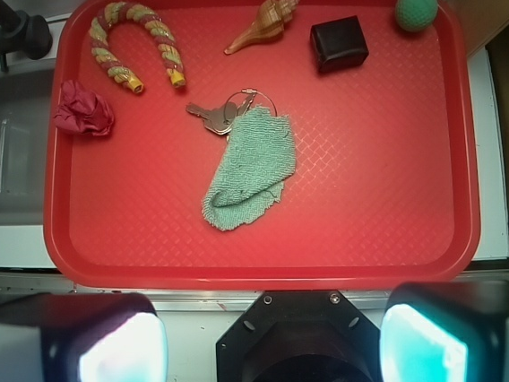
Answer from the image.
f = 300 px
[request] Set the gripper width for the pale blue nubby terry cloth: how wide is it in centimetres? No need to be exact. Number only.
[reply] 7
[request] The pale blue nubby terry cloth — real length in centimetres? No need to be exact. Number only.
[reply] 12
[request] How far into the scene is the metal keys, counting from the camera in centimetres? No need to be exact. Number only.
[reply] 30
